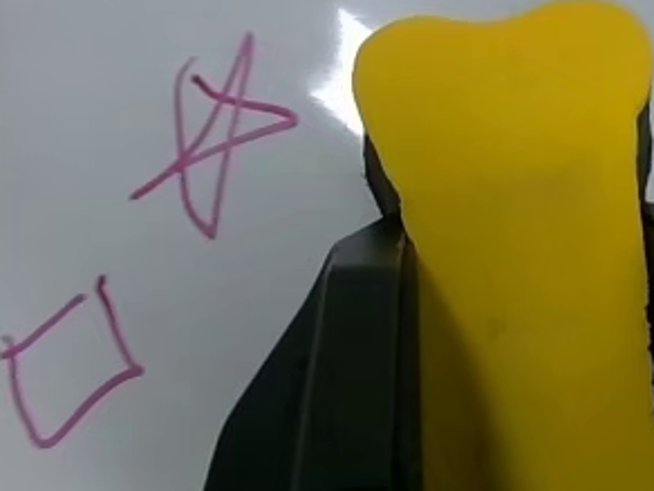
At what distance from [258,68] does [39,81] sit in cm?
5.0

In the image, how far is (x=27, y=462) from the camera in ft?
0.590

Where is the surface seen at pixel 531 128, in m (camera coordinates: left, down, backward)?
(-0.021, -0.012, -0.087)

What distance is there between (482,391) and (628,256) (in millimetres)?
19

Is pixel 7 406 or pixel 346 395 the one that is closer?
pixel 346 395

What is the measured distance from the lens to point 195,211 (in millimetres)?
179

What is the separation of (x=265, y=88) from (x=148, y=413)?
0.218 ft

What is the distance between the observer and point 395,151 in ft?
0.302

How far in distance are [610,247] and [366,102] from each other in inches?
1.19

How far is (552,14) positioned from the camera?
0.305ft

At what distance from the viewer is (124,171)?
0.186m

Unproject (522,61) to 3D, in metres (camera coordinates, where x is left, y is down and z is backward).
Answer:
(-0.021, -0.019, -0.090)

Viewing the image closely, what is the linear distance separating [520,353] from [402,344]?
1.4cm

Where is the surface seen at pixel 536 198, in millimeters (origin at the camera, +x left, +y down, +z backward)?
(-21, -5, -85)

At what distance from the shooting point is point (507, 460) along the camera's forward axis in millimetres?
84

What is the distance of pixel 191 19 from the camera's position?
189 millimetres

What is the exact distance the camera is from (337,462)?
6.5 centimetres

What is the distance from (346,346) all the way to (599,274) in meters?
0.027

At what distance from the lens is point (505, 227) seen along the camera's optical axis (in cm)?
8.6

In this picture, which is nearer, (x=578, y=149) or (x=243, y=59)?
(x=578, y=149)
